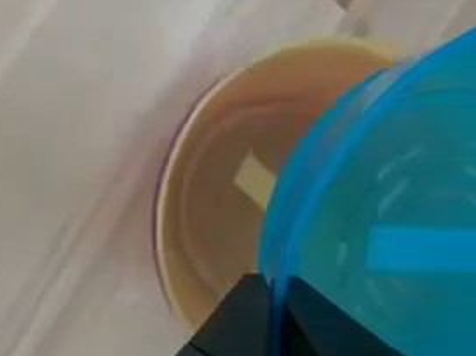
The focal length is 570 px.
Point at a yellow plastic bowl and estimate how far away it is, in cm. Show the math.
Pixel: (225, 184)
Edges: (161, 281), (324, 40)
Apparent size = √((324 − 161)² + (281 − 40)²) = 291 px
Physical size ≈ 11.3 cm
Distance from the camera = focal length × physical size / apparent size = 570 × 11.3 / 291 = 22.1 cm
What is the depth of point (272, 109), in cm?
22.3
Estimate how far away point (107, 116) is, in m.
0.21
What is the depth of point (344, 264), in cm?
14.3
